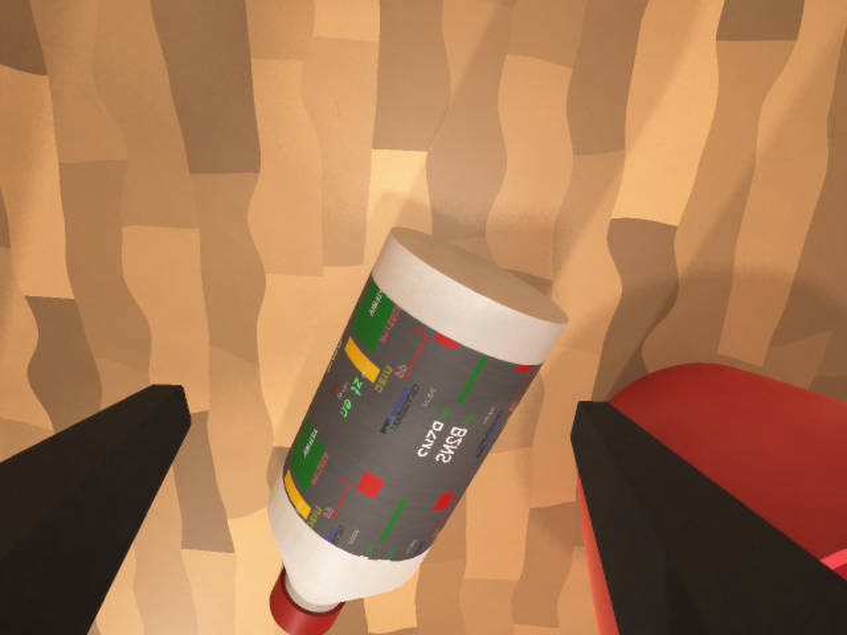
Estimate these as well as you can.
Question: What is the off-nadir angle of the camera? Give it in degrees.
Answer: Approximately 19 degrees.

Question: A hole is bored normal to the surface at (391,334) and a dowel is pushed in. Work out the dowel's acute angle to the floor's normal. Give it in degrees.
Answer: Approximately 38 degrees.

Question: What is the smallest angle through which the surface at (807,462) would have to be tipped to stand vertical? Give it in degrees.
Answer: Approximately 7 degrees.

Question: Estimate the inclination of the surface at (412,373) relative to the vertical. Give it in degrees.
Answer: Approximately 72 degrees.

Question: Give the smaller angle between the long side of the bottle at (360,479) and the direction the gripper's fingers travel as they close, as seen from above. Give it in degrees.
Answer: Approximately 66 degrees.

